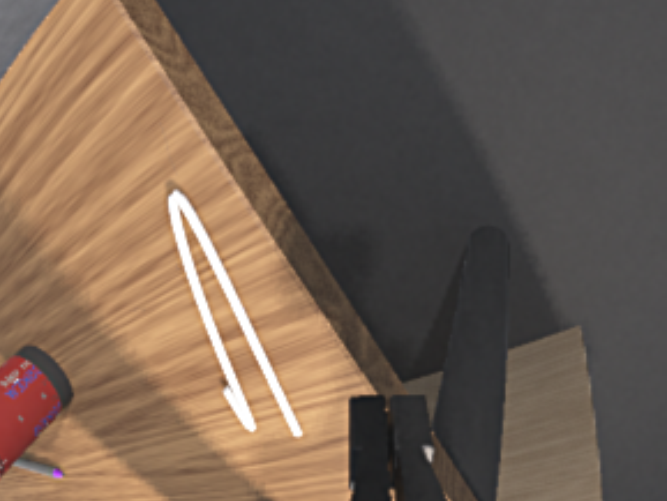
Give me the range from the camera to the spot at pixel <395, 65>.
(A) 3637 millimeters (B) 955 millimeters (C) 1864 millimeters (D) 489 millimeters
B

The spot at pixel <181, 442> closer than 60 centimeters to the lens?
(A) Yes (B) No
A

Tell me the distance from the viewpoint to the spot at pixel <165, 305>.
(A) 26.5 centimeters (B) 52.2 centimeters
A

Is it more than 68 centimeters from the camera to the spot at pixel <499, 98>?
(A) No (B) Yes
B

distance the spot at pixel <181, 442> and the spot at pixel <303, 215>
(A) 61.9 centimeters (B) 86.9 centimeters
B

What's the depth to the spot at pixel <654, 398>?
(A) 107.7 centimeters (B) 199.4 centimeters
A

